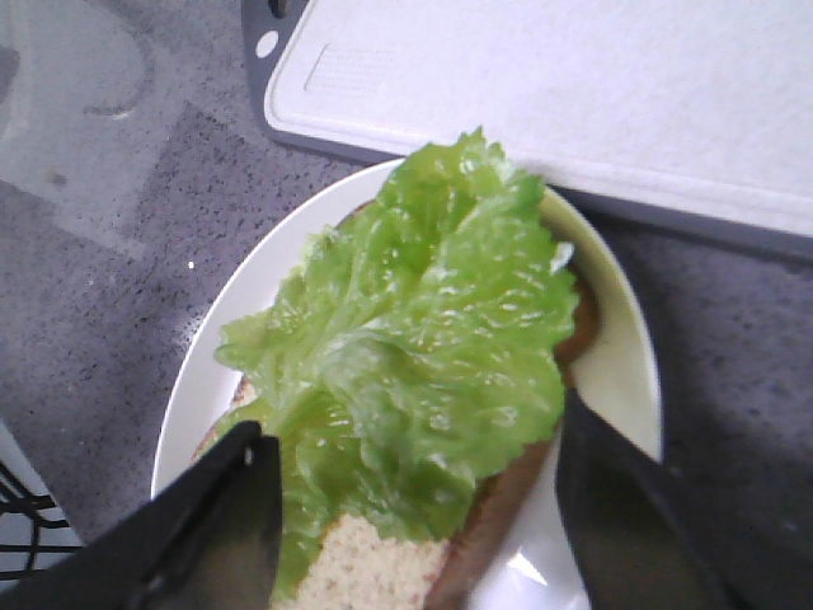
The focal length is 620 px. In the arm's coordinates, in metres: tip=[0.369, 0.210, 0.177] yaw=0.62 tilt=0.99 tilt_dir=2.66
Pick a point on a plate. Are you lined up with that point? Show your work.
Plate: pixel (616, 371)
Going straight down, the gripper lands at: (463, 476)
Offset right in the image ≈ 0.025 m
Offset up in the image ≈ 0.028 m
Image right, in the arm's axes = (cos(yaw), sin(yaw)) = (cos(0.62), sin(0.62)) = (0.814, 0.581)
Image up, in the arm's axes = (-sin(yaw), cos(yaw)) = (-0.581, 0.814)
Move = offset right × image right + offset up × image up = 0.025 × (0.814, 0.581) + 0.028 × (-0.581, 0.814) = (0.004, 0.037) m
Goal = tip + move = (0.369, 0.210) + (0.004, 0.037) = (0.373, 0.247) m
Distance to move = √(0.004² + 0.037²) = 0.037 m
Lined up (within 0.02 m)? 0.037 ≥ 0.02, so no
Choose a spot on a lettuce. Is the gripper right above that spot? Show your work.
Lettuce: pixel (399, 365)
Going straight down, the gripper lands at: (463, 476)
Offset right in the image ≈ -0.016 m
Offset up in the image ≈ 0.029 m
Image right, in the arm's axes = (cos(yaw), sin(yaw)) = (cos(0.62), sin(0.62)) = (0.814, 0.581)
Image up, in the arm's axes = (-sin(yaw), cos(yaw)) = (-0.581, 0.814)
Move = offset right × image right + offset up × image up = -0.016 × (0.814, 0.581) + 0.029 × (-0.581, 0.814) = (-0.030, 0.014) m
Goal = tip + move = (0.369, 0.210) + (-0.030, 0.014) = (0.339, 0.224) m
Distance to move = √((-0.030)² + 0.014²) = 0.033 m
Lined up (within 0.02 m)? 0.033 ≥ 0.02, so no
